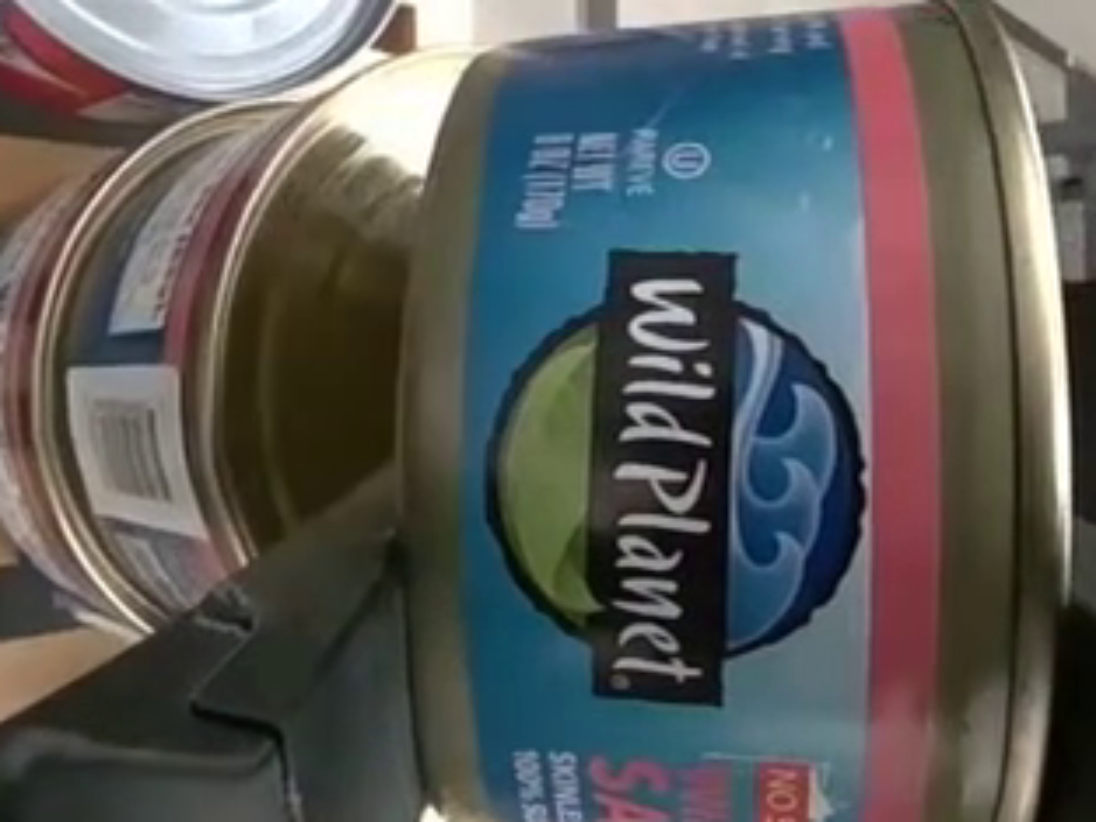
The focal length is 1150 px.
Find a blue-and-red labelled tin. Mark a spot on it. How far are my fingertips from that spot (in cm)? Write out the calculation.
Where the fingertips would meet: at (694, 502), depth: about 10.9 cm
Blue-and-red labelled tin: at (716, 435), depth: about 7.6 cm
Ahead = object depth - fingertip depth = 7.6 - 10.9 = -3.3 cm
Right of the fingertips: about -0.2 cm
Down from the fingertips: about -1.0 cm
Total distance = sqrt(ahead^2 + right^2 + down^2) = sqrt((-3.3)^2 + (-0.2)^2 + (-1.0)^2) = 3.5 cm
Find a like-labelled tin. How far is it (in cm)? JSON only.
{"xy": [141, 400], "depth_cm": 12.6}
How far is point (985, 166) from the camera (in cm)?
7.9
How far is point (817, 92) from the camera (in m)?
0.08
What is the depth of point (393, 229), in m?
0.12
